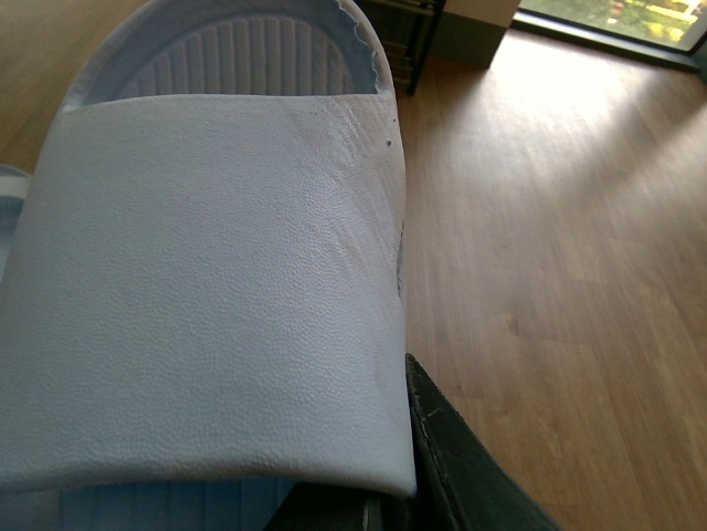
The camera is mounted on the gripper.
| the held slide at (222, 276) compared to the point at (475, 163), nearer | The held slide at (222, 276). |
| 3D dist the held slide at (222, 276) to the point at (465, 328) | 0.66 m. |
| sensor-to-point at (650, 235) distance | 0.96 m. |
